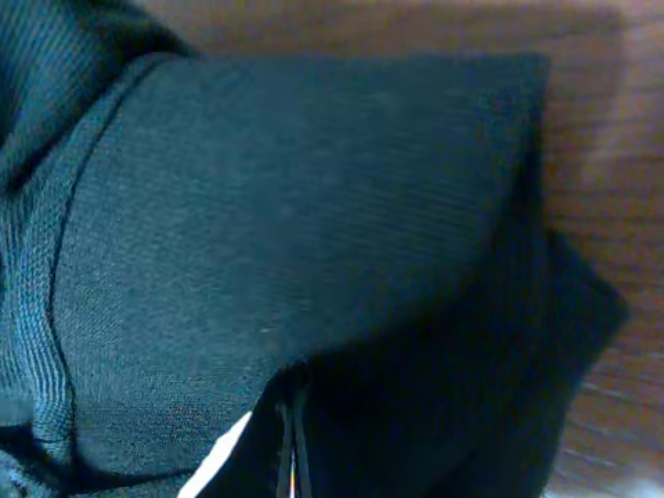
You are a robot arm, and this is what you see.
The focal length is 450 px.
the spot at 475,332 camera depth = 86 mm
the spot at 4,85 depth estimate = 87 mm
direct distance the spot at 607,217–the spot at 4,85 = 118 mm
camera-to-spot at 7,306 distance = 94 mm
distance between the spot at 343,313 and the spot at 475,332 = 25 mm
the spot at 343,313 distance from viewpoint = 86 mm
measured depth of the spot at 90,38 = 88 mm
